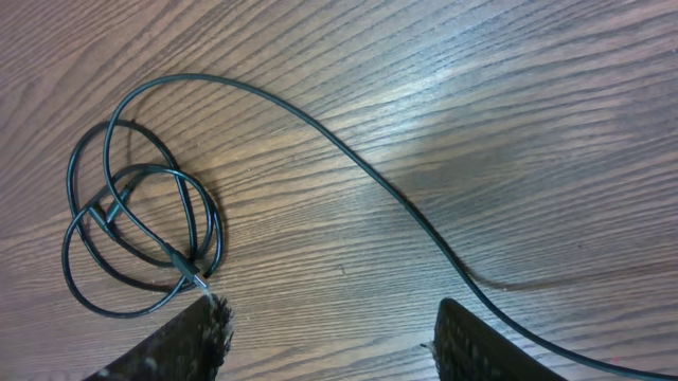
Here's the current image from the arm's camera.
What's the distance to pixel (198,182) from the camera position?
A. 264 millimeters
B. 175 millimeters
A
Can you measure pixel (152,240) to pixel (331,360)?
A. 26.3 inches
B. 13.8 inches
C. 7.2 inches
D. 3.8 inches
C
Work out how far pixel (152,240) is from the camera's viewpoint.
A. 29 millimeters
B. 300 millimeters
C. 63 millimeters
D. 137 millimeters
B
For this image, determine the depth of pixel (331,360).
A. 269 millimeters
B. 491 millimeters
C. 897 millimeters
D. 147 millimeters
A
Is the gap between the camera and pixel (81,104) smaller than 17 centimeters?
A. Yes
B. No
B
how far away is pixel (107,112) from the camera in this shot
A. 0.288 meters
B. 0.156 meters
A
